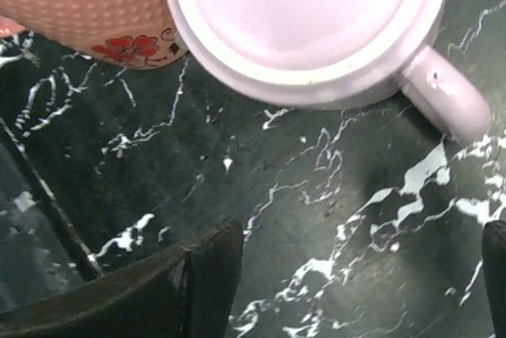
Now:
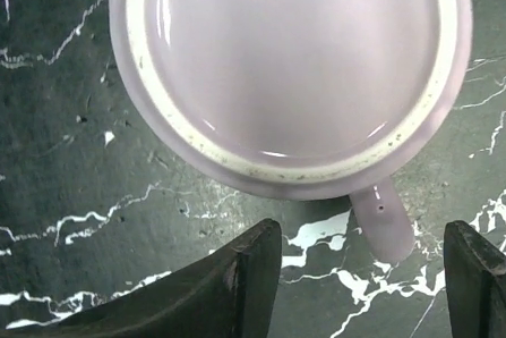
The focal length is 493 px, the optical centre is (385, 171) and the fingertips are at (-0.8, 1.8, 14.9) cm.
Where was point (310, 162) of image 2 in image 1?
[353, 51]
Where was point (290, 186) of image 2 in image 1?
[345, 80]
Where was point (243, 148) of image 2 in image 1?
[297, 60]
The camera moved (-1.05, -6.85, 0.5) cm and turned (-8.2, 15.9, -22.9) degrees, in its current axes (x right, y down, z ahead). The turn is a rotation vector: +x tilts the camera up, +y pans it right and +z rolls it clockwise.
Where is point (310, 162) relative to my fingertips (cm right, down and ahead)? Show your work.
In image 1: (353, 51)
Lens distortion: small
Without the rotation = (353, 51) rotated by (8.2, -15.9, 22.9) degrees = (278, -65)
Parallax in y = -65 − 162 = -227 px
Pixels from centre = -65 − 171 = -236 px
Depth = (focal length × move down − pixels from centre × move ahead) ÷ parallax = (493 × (-6.85) − (-236) × 0.5) ÷ (-227) = (-3377.05 − (-118)) ÷ (-227) = -3259.05 ÷ (-227) = 14.4 cm
Right of the camera = (x − centre x) × depth ÷ focal length = (310 − 385) × 14.4 ÷ 493 = -2.2 cm
Down from the camera = (y − centre y) × depth ÷ focal length = (162 − 171) × 14.4 ÷ 493 = -0.3 cm
Offset = (right, down, depth) − fingertips = (-2.2, -0.3, 14.4) − (-0.8, 1.8, 14.9) = (-1.4, -2.1, -0.5) cm
Would the fingertips close on that exact spot? maybe
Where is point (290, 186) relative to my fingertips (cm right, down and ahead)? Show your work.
In image 1: (345, 80)
Lens distortion: small
Without the rotation = (345, 80) rotated by (8.2, -15.9, 22.9) degrees = (258, -39)
Parallax in y = -39 − 186 = -225 px
Pixels from centre = -39 − 171 = -210 px
Depth = (focal length × move down − pixels from centre × move ahead) ÷ parallax = (493 × (-6.85) − (-210) × 0.5) ÷ (-225) = (-3377.05 − (-105)) ÷ (-225) = -3272.05 ÷ (-225) = 14.5 cm
Right of the camera = (x − centre x) × depth ÷ focal length = (290 − 385) × 14.5 ÷ 493 = -2.8 cm
Down from the camera = (y − centre y) × depth ÷ focal length = (186 − 171) × 14.5 ÷ 493 = 0.4 cm
Offset = (right, down, depth) − fingertips = (-2.8, 0.4, 14.5) − (-0.8, 1.8, 14.9) = (-2.0, -1.4, -0.4) cm
Would the fingertips close on that exact spot? maybe
